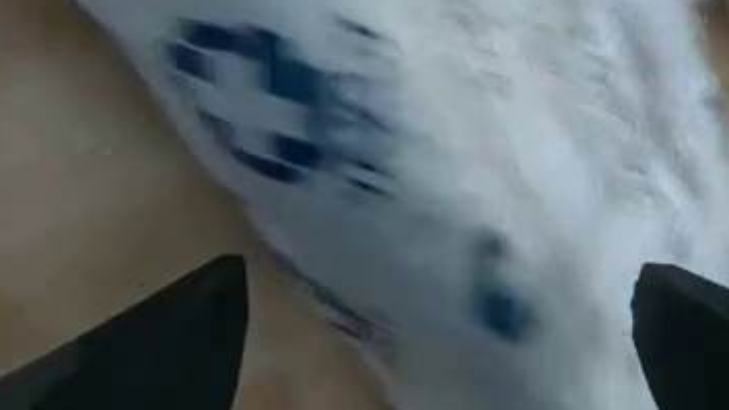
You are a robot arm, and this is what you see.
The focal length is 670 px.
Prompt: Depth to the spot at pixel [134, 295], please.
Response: 120 millimetres

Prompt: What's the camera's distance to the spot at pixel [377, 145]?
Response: 90 millimetres

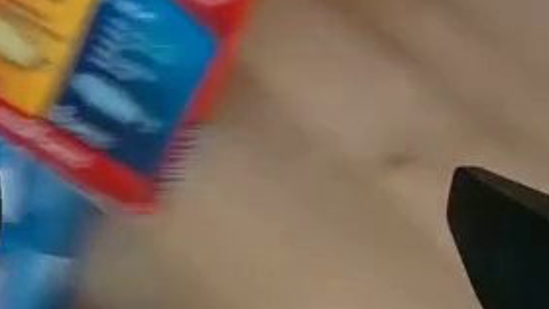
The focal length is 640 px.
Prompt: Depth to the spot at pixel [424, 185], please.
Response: 201 millimetres

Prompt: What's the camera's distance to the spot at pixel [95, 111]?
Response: 165 millimetres

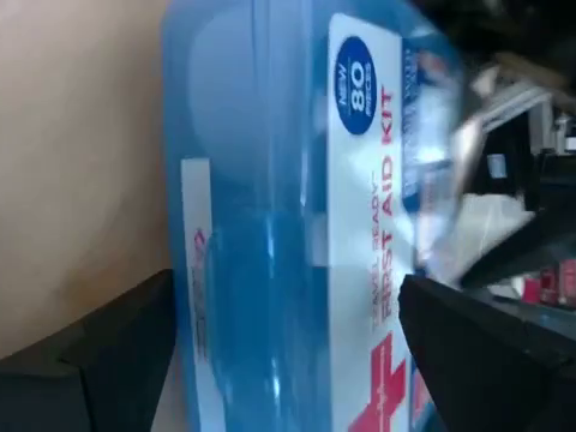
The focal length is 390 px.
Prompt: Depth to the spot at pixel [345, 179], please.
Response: 93 millimetres

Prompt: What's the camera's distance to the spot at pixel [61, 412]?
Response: 50 millimetres

